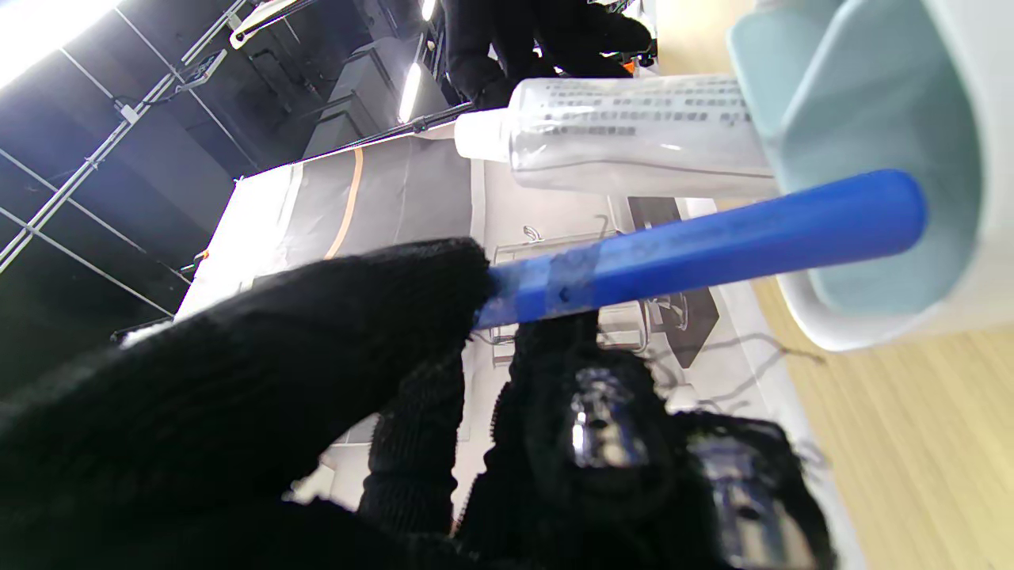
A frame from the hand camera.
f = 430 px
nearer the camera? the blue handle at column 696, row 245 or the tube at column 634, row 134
blue handle
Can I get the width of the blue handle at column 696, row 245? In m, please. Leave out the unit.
0.014
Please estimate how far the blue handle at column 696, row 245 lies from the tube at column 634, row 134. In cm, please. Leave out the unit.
5.2
